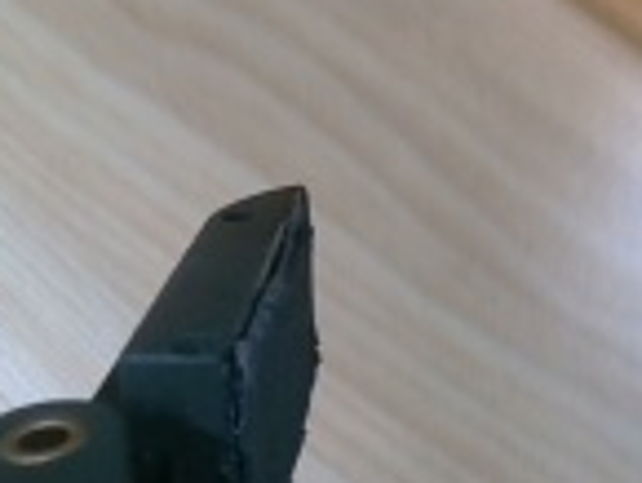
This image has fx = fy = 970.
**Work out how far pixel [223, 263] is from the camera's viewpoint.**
8.9 centimetres from the camera.

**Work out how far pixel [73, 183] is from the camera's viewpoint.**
24.3 centimetres from the camera.

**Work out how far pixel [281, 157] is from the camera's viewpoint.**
24.0 centimetres from the camera.

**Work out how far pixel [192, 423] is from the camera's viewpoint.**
7.5 centimetres from the camera.

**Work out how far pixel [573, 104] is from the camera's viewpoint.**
23.7 centimetres from the camera.

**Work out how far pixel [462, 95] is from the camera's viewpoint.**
24.0 centimetres from the camera.

